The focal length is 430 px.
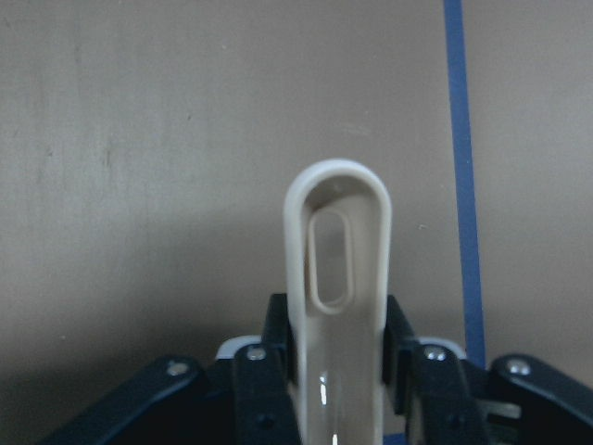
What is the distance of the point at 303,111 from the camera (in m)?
0.213

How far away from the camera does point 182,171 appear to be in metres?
0.207

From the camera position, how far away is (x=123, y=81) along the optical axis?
0.680 ft

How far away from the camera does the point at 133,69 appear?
8.18 inches

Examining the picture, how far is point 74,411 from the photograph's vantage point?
199 millimetres

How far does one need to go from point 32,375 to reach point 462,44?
26.2cm

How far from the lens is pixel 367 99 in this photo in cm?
21.5

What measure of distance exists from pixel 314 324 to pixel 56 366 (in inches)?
4.92

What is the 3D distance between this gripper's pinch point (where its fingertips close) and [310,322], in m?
0.013

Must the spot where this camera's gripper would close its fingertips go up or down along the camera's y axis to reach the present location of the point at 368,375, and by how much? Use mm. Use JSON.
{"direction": "down", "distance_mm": 19}

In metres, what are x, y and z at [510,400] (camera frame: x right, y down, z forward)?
(0.048, 0.041, 0.100)

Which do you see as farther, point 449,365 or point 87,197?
point 87,197

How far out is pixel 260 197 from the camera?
21.0 centimetres

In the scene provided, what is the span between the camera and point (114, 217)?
0.670 ft

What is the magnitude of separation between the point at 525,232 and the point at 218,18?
0.611 feet

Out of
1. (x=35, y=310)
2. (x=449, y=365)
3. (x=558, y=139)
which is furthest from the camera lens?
(x=558, y=139)

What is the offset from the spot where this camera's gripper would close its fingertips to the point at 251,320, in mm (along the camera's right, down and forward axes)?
(-36, 9, 47)

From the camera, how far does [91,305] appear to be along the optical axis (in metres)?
0.202

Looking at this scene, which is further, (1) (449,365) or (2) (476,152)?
(2) (476,152)

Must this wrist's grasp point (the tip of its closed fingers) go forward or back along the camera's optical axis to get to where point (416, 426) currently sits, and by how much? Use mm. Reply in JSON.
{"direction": "back", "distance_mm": 66}

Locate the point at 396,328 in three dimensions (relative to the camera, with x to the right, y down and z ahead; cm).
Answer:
(2.7, 3.2, 12.8)

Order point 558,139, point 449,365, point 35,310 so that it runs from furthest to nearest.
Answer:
point 558,139
point 35,310
point 449,365

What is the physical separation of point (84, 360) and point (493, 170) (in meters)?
0.217

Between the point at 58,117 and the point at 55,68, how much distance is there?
0.078 ft

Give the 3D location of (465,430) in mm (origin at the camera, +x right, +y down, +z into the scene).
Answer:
(28, 36, 74)

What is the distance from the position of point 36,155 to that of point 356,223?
0.154m
